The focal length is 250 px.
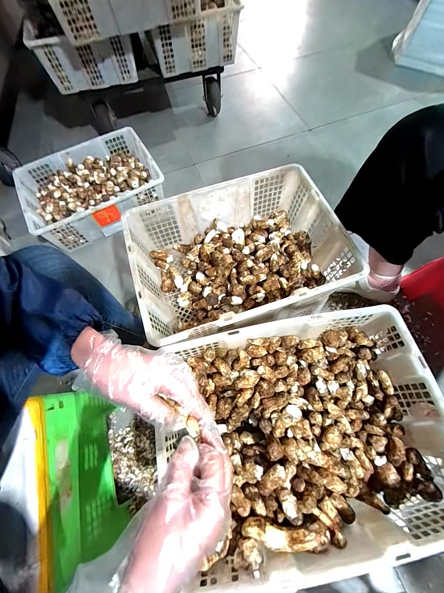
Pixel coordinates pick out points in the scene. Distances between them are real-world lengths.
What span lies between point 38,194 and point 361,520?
4.477ft

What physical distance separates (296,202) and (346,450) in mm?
593

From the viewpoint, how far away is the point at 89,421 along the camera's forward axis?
0.59m

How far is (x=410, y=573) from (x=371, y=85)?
179.5 centimetres

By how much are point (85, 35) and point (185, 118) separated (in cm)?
50.9

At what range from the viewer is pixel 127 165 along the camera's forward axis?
39.42 inches

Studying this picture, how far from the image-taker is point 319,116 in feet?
3.70

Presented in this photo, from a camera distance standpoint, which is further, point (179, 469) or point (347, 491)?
point (347, 491)

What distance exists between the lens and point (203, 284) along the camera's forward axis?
631mm

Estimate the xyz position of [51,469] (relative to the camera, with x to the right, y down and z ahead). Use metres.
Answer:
(-0.315, 0.318, 0.453)

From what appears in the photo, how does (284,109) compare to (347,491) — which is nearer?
(347,491)

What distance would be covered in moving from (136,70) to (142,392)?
3.858ft

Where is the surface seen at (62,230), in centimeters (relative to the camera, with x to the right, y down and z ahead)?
(-56.1, -23.2, 86.3)

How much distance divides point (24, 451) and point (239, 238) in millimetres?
634

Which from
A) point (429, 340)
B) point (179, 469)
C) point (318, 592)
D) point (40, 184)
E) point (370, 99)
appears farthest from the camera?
point (370, 99)

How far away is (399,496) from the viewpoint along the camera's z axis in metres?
0.44

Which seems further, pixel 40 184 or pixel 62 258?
pixel 40 184

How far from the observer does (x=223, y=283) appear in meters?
0.63

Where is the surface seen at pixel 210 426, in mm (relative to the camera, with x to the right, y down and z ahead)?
(-13, 148, 281)

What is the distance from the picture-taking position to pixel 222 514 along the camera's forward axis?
0.715ft

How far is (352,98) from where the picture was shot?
115.9cm

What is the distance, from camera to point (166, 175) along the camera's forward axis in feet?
3.67

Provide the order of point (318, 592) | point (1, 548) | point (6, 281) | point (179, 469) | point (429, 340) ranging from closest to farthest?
point (179, 469), point (6, 281), point (1, 548), point (318, 592), point (429, 340)
